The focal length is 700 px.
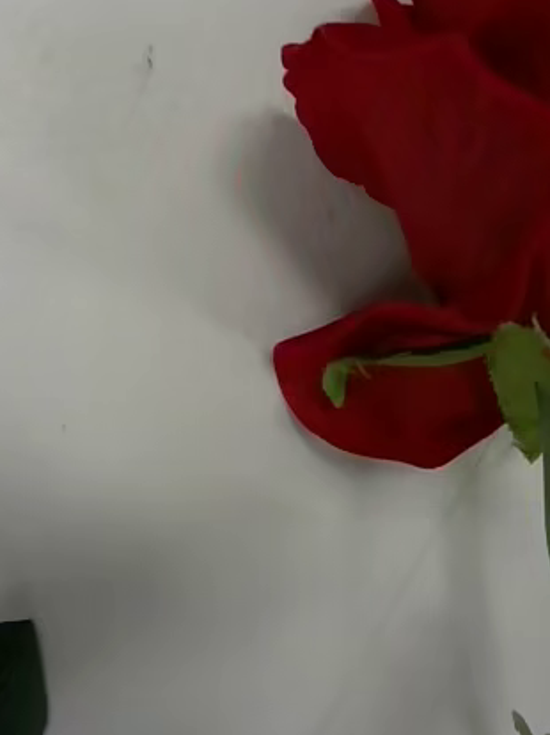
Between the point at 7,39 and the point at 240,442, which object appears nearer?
the point at 7,39

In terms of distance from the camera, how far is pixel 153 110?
0.11m

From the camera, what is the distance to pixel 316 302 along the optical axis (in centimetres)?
12.2

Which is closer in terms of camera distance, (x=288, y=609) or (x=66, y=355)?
(x=66, y=355)

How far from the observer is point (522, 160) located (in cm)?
7.1

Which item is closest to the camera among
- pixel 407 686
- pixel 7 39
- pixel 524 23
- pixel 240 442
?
pixel 524 23

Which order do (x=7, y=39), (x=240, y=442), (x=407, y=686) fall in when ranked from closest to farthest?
(x=7, y=39)
(x=240, y=442)
(x=407, y=686)

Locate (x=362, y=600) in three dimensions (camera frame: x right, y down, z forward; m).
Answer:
(0.017, 0.044, 0.137)

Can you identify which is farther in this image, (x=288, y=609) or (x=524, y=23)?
(x=288, y=609)

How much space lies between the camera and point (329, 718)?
139mm

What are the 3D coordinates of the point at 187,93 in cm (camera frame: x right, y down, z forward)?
(-1.4, -4.3, 10.7)

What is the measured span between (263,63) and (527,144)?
5.7 centimetres

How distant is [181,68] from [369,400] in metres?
0.06

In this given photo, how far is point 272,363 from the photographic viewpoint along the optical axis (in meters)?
0.12

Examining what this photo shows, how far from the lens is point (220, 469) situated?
12.2 cm

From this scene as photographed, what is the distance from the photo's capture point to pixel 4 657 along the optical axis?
0.336 ft

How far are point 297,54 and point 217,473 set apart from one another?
0.225 ft

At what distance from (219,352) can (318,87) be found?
0.05m

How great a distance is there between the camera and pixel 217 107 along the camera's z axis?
0.11 metres

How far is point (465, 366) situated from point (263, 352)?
0.03 m

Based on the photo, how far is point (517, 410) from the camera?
0.347 feet

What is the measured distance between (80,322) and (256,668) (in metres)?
0.07

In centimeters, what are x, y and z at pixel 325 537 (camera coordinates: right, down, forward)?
(1.0, 3.1, 13.2)
